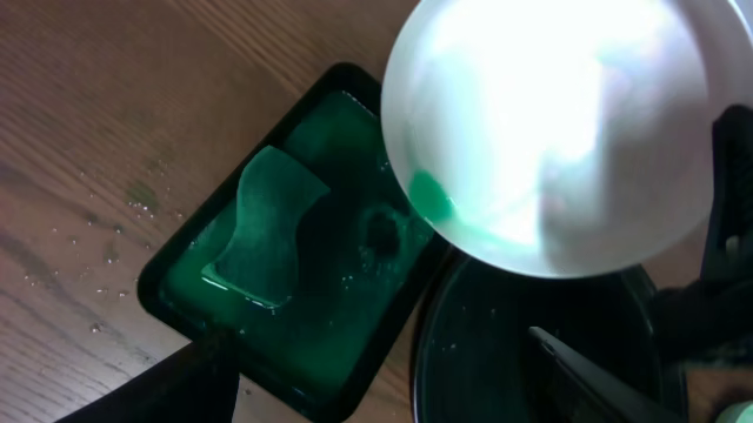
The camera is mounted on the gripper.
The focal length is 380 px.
Query: fingertips to the sponge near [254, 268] under 140 mm?
Result: No
